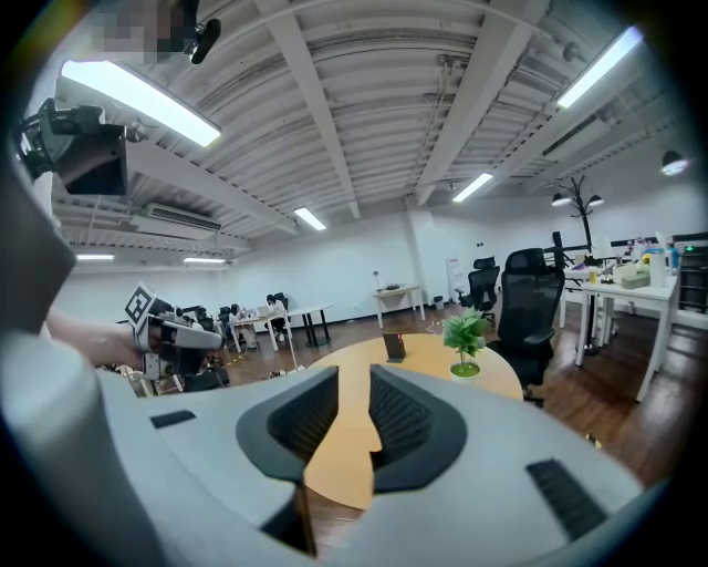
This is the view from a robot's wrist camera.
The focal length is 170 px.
<question>What's the camera's distance to the card stand at pixel x=395, y=346? Use meters. Leave out the unit.</question>
<answer>0.80</answer>
<question>Tell me which of pixel x=323, y=219 and pixel x=278, y=208 sits nearer to the lens.</question>
<answer>pixel x=278, y=208</answer>
<question>How far into the scene is pixel x=325, y=240, counting from the camera? Use meters. Leave out the unit.</question>
<answer>4.41</answer>
<question>Looking at this photo, what's the depth of pixel x=347, y=148? Use meters. Leave out the unit.</question>
<answer>2.04</answer>
<question>Is pixel x=316, y=181 at less than 1 metre from the camera? (Y/N)</question>
<answer>N</answer>
<question>i need the depth for pixel x=404, y=148
Use meters. Leave out the unit.</question>
<answer>2.19</answer>
